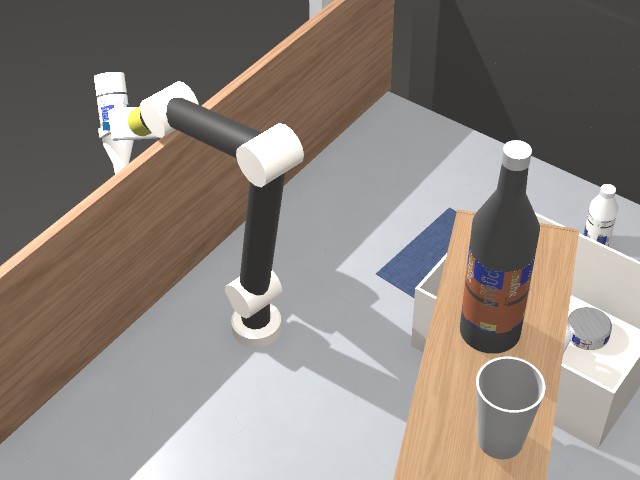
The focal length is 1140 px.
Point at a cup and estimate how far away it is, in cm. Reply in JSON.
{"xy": [509, 393], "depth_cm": 128.6}
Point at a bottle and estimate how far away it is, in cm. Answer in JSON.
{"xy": [501, 258], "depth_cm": 126.7}
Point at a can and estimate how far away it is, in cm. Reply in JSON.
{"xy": [589, 328], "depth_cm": 218.0}
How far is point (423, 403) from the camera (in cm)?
134.2
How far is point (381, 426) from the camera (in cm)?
207.9
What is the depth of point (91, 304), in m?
2.107
